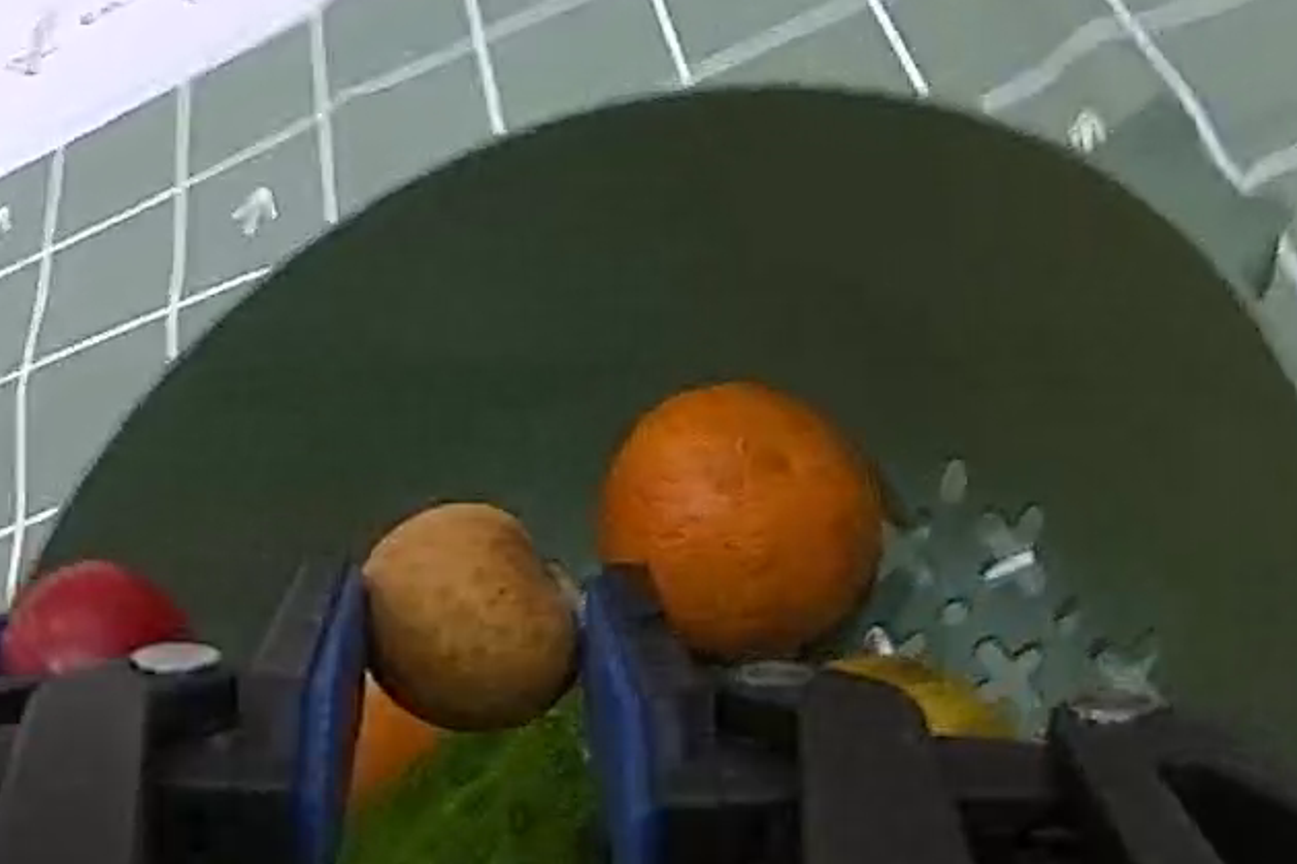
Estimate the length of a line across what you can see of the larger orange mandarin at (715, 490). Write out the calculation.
True size ≈ 4.5 cm
Edge pixels: (642, 417), (842, 617)
Size in the image = sqrt((842 - 642)^2 + (617 - 417)^2) = 283 px
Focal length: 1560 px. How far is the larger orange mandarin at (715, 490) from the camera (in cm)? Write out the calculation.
Distance = focal length * true size / size in the image = 1560 * 4.5 / 283 = 24.8 cm
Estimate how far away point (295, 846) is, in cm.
9.4
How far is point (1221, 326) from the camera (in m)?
0.174
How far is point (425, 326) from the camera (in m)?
0.260
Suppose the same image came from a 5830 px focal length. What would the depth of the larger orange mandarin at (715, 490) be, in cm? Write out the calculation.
Distance = focal length * true size / size in the image = 5830 * 4.5 / 283 = 92.7 cm
